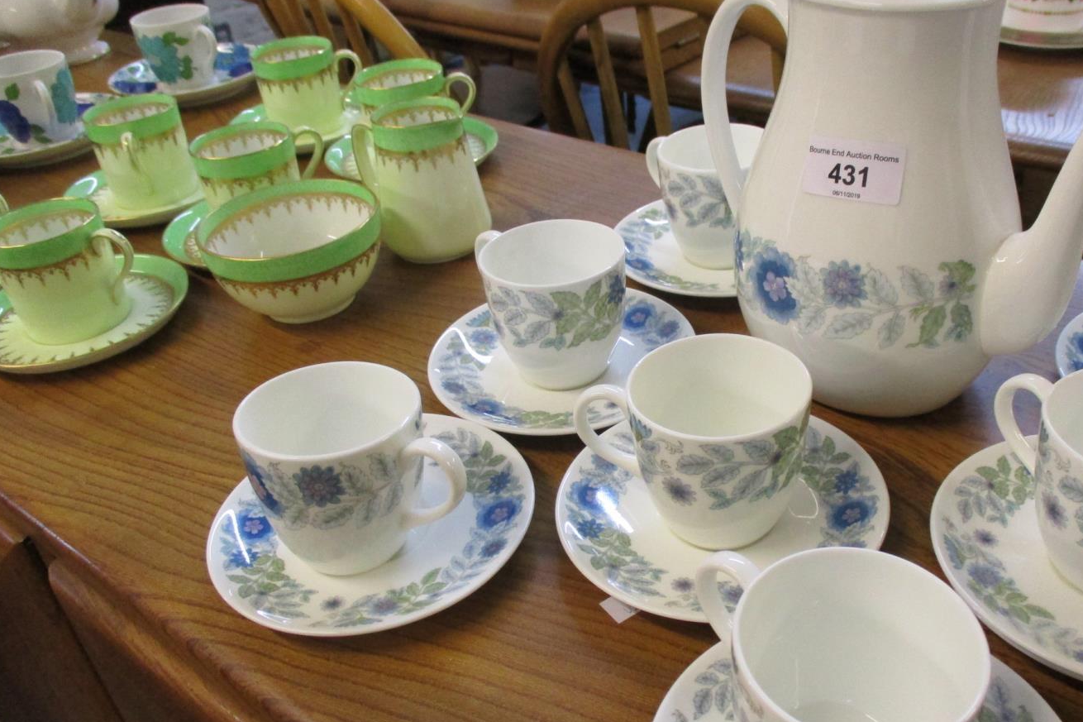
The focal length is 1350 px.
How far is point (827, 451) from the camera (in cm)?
52.8
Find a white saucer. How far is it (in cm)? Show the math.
Position in the image: (670, 563)
Edge pixels: (560, 541), (885, 494)
Span in pixels = sqrt((885 - 560)^2 + (541 - 494)^2) = 328 px
True span ≈ 12.3 cm
Distance = focal length * true span / span in pixels = 1350 * 12.3 / 328 = 50.6 cm
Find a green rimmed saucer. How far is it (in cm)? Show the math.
Position in the image: (472, 141)
Edge pixels: (323, 162), (498, 135)
Span in pixels = sqrt((498 - 323)^2 + (162 - 135)^2) = 177 px
True span ≈ 10.5 cm
Distance = focal length * true span / span in pixels = 1350 * 10.5 / 177 = 80.1 cm
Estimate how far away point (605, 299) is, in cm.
56.4
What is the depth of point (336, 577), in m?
0.501
